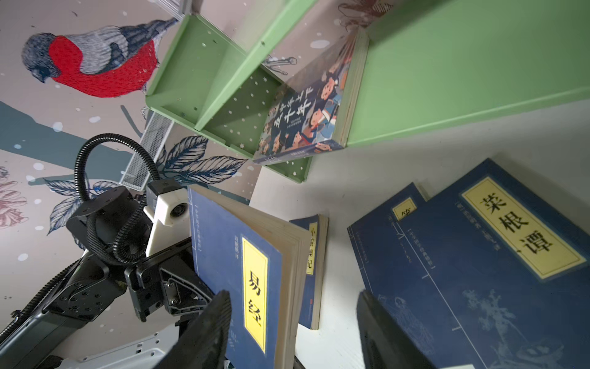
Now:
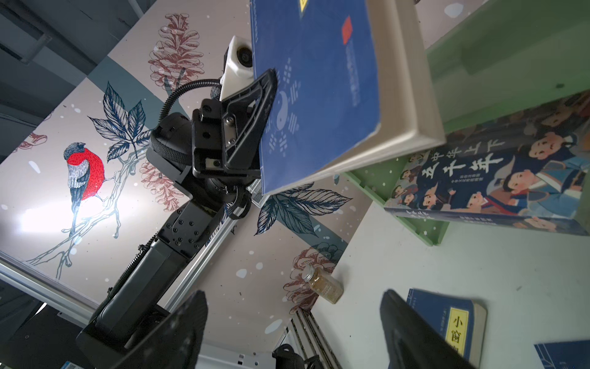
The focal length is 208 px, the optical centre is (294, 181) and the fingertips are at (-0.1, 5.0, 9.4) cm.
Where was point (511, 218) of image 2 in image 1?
[310, 147]
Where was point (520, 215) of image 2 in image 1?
[313, 143]
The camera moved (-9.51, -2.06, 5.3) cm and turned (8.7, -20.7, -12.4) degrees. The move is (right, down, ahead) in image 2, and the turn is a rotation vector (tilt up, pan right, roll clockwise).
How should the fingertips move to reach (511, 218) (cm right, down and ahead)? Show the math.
In image 1: (310, 147)
Lens distortion: small
Corrected for the turn = (310, 147) rotated by (-8.7, 20.7, 12.4) degrees = (395, 190)
Shift in x = 395 - 511 = -116 px
Pixels from centre = 395 - 294 = 101 px
Depth = (focal length × move right - pixels from centre × move ahead) / shift = (208 × (-9.51) - 101 × 5.3) / (-116) = (-1978.08 - 535.3) / (-116) = -2513.38 / (-116) = 21.7 cm
Right of the camera ≈ 22.8 cm
Down from the camera ≈ 3.7 cm
Offset = (right, down, depth) - fingertips = (22.8, 3.7, 21.7) - (-0.1, 5.0, 9.4) = (22.9, -1.3, 12.3) cm
Is that point where the fingertips would close? no
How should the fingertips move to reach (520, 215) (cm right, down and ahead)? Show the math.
In image 1: (313, 143)
Lens distortion: small
Corrected for the turn = (313, 143) rotated by (-8.7, 20.7, 12.4) degrees = (399, 187)
Shift in x = 399 - 520 = -121 px
Pixels from centre = 399 - 294 = 105 px
Depth = (focal length × move right - pixels from centre × move ahead) / shift = (208 × (-9.51) - 105 × 5.3) / (-121) = (-1978.08 - 556.5) / (-121) = -2534.58 / (-121) = 20.9 cm
Right of the camera ≈ 22.9 cm
Down from the camera ≈ 3.2 cm
Offset = (right, down, depth) - fingertips = (22.9, 3.2, 20.9) - (-0.1, 5.0, 9.4) = (23.0, -1.8, 11.5) cm
Is that point where the fingertips would close? no
